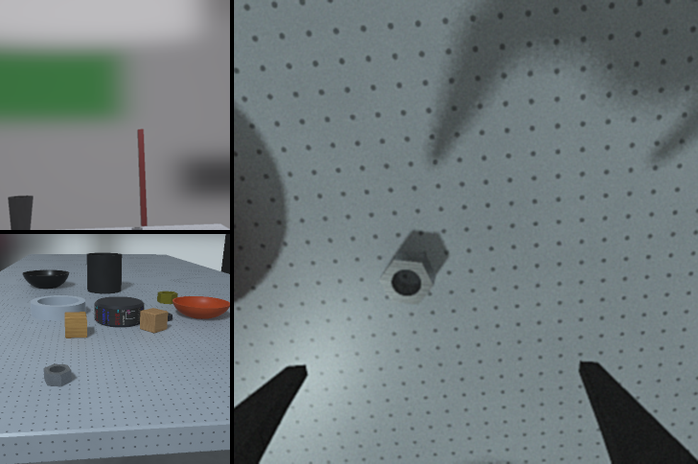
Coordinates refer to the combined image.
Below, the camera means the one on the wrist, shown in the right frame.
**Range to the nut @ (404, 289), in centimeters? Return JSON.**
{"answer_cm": 15.6}

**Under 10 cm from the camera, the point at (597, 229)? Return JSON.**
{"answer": false}

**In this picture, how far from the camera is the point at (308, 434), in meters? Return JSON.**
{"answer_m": 0.191}

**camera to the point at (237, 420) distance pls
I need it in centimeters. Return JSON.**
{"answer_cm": 8.6}

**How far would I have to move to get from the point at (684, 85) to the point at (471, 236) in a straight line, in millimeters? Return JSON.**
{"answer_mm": 98}

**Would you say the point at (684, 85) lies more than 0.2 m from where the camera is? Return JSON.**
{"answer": false}

